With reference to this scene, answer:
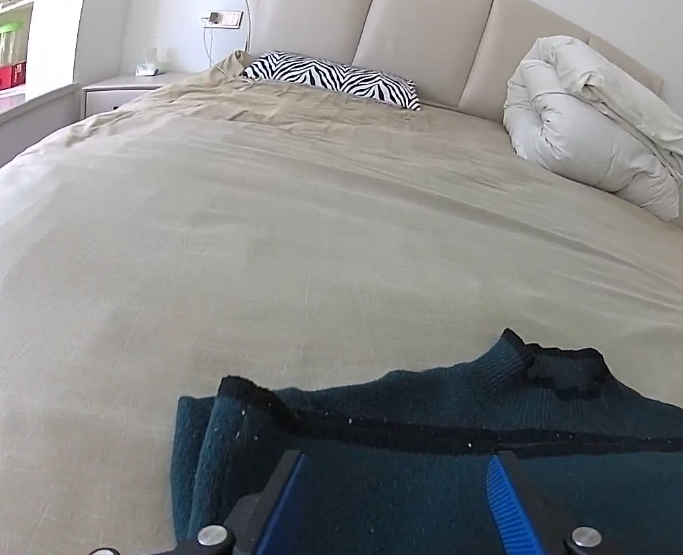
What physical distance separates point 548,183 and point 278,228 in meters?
0.767

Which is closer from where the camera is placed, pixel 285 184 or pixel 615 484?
pixel 615 484

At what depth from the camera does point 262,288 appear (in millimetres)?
286

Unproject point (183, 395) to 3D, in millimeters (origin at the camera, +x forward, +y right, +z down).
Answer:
(196, -86, 59)

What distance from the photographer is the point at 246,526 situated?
0.249 feet

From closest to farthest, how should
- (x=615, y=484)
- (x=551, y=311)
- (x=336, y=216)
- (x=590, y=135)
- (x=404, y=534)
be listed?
(x=404, y=534)
(x=615, y=484)
(x=551, y=311)
(x=336, y=216)
(x=590, y=135)

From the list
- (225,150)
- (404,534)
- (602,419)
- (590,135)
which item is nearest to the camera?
(404,534)

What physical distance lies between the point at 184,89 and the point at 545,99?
1012mm

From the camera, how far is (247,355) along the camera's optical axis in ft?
0.754

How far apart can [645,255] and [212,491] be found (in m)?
0.829

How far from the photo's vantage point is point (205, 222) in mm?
348

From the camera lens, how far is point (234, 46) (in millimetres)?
1526

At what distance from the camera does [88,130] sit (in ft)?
1.824

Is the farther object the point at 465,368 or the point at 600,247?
the point at 600,247

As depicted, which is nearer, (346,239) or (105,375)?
(105,375)

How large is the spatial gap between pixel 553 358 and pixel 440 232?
20.9cm

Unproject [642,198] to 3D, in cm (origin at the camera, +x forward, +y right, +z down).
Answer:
(99.9, 92.8, -30.0)

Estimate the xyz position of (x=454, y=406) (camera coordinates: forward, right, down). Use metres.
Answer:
(0.222, 0.067, 0.075)

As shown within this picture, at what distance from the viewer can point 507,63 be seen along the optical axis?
1355mm

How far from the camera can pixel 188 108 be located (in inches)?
28.71

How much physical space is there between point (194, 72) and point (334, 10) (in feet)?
2.190

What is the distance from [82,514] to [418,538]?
15.4 cm

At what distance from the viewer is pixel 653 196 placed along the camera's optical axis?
982mm
